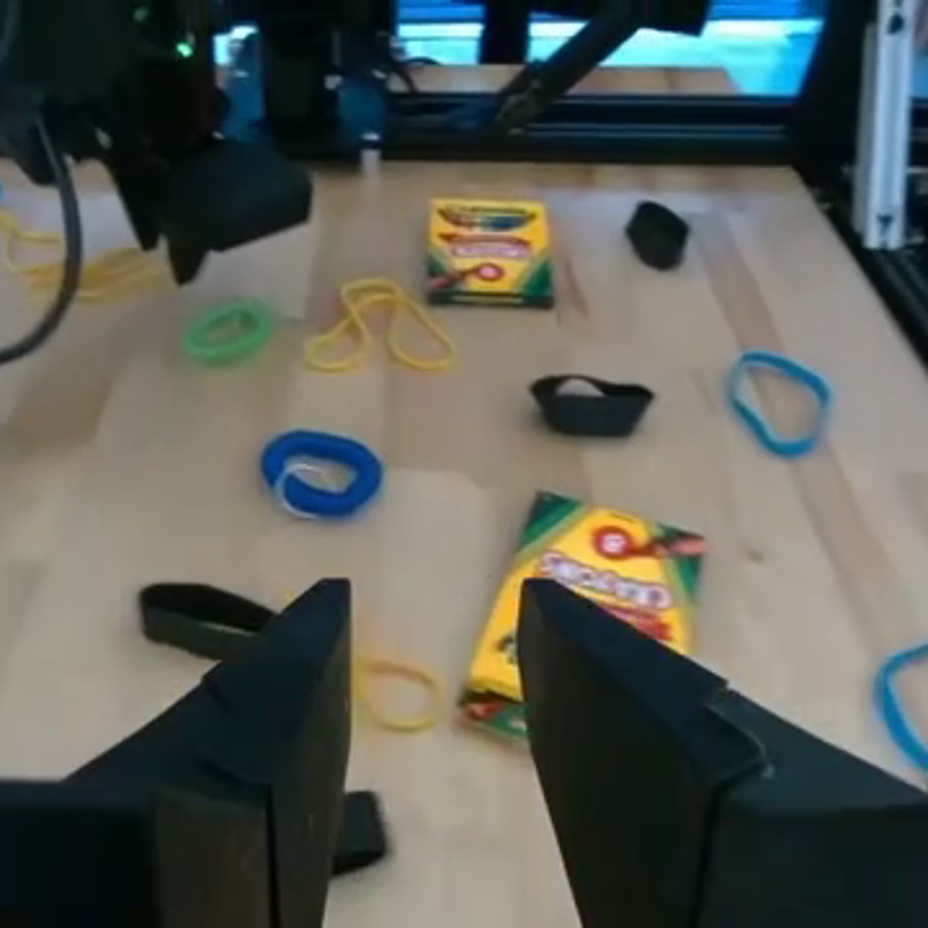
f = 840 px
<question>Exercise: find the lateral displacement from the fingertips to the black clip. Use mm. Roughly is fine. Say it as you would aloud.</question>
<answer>right by ninety-seven millimetres</answer>
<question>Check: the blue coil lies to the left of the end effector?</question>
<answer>yes</answer>
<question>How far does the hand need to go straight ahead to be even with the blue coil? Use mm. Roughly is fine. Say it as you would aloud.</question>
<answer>two hundred sixty-three millimetres</answer>
